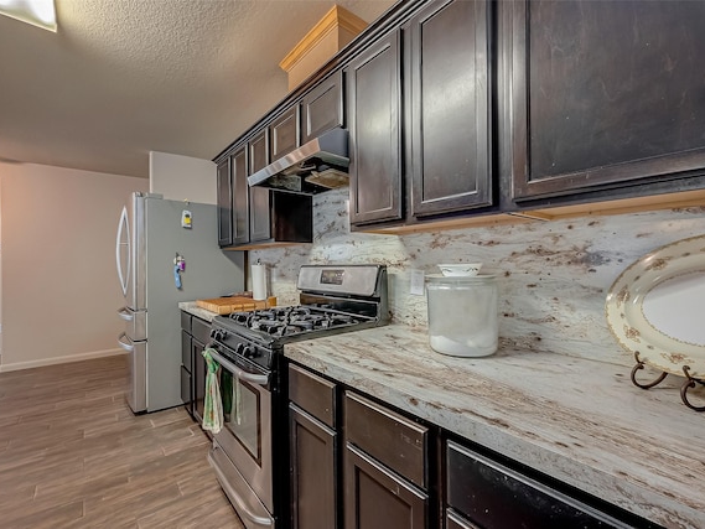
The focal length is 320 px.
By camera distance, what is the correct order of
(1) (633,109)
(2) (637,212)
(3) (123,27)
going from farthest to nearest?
(3) (123,27)
(2) (637,212)
(1) (633,109)

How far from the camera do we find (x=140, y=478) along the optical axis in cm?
189

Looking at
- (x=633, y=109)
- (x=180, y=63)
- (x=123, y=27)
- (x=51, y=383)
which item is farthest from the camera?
(x=51, y=383)

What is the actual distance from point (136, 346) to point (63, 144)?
244 cm

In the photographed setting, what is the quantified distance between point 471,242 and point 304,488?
1.22m

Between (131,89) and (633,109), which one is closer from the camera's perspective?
(633,109)

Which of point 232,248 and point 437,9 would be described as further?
point 232,248

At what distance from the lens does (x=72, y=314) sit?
169 inches

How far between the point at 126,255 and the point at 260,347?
2152mm

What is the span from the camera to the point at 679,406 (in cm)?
75

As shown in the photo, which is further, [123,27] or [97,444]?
[97,444]

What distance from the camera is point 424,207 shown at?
1238mm

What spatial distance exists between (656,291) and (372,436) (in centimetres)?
88

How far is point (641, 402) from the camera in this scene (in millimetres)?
778

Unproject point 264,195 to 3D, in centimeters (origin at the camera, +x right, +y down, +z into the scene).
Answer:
(-64, -51, 232)

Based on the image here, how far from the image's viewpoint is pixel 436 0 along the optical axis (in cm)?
117

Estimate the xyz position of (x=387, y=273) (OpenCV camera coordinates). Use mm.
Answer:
(189, 48, 1781)

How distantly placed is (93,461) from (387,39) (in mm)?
2985

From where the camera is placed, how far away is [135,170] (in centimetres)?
439

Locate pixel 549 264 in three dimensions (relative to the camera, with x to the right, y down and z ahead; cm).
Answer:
(72, 0, 119)

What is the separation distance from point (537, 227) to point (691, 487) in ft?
2.94

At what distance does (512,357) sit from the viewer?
1138mm

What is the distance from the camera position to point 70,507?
1668mm
